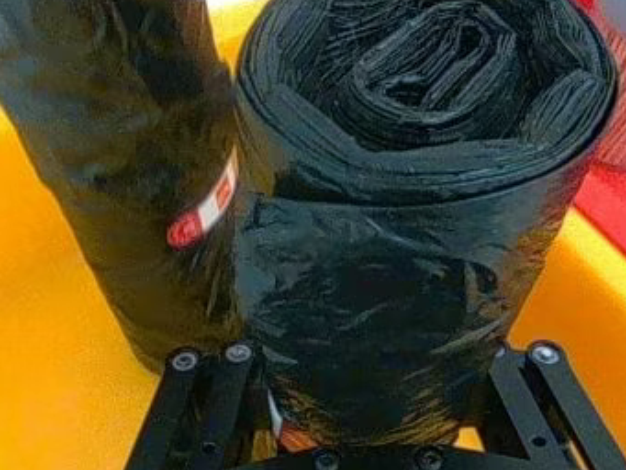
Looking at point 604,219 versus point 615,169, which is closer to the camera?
point 604,219

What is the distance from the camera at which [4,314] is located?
0.851 feet

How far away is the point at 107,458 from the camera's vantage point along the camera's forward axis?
0.754 feet

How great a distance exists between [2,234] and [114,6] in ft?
0.48

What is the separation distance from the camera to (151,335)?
21.7cm

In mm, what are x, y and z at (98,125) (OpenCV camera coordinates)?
(-42, -21, 141)

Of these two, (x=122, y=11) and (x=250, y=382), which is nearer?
(x=122, y=11)

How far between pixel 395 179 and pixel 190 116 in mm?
83

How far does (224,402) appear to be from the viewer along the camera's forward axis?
5.62 inches

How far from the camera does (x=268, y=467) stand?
0.12 metres

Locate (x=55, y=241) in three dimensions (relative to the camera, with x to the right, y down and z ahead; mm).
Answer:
(-92, 2, 262)

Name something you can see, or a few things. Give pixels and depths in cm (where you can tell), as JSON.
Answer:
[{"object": "garbage bag", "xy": [424, 147]}, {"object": "stickered roll", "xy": [67, 55], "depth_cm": 12.6}]

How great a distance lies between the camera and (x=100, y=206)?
0.533ft

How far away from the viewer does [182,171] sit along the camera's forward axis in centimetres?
16.2

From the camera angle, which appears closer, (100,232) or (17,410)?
(100,232)

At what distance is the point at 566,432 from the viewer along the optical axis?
0.14 meters

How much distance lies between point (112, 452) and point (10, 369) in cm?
4.8

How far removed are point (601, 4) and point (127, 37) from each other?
18.8 cm
